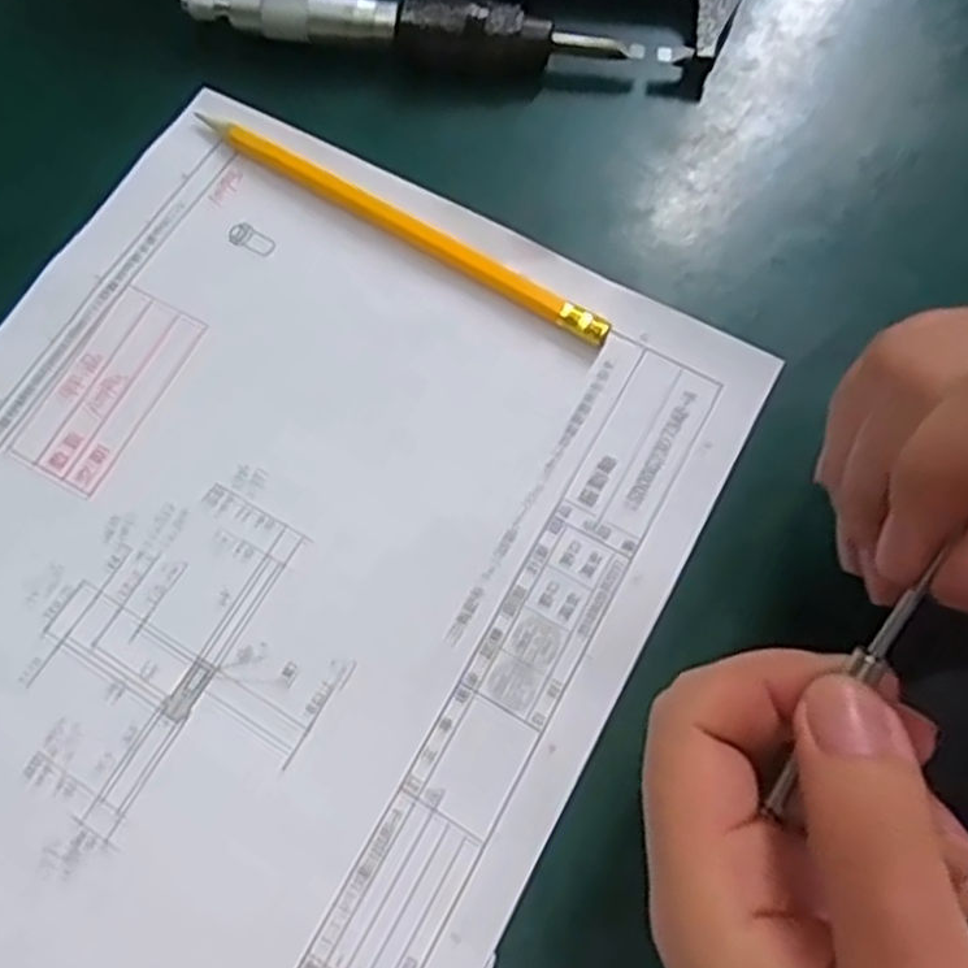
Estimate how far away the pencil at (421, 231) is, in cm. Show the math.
Edge pixels: (200, 116), (606, 337)
Real size across the view ≈ 14.3 cm
Size in the image = √((606 − 200)² + (337 − 116)²) = 462 px
Focal length ≈ 960 px
Depth = focal length × real size ÷ size in the image = 960 × 14.3 ÷ 462 = 29.7 cm
